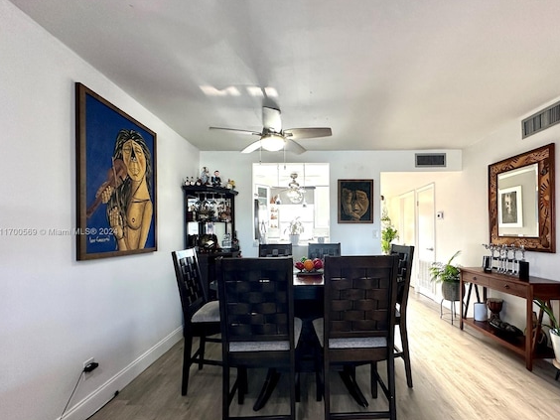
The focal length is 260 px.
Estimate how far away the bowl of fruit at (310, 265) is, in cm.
239.1
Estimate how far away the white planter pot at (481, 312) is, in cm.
331.8
